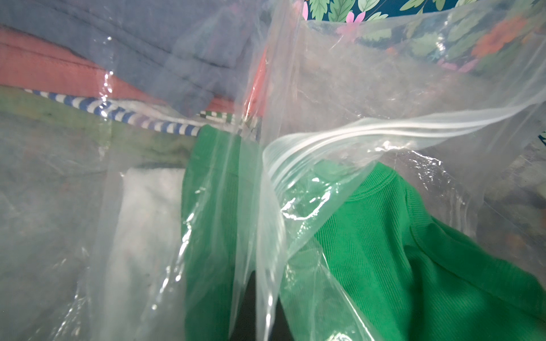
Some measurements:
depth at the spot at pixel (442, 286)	15 centimeters
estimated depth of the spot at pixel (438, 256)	16 centimeters
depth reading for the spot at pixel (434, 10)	39 centimeters
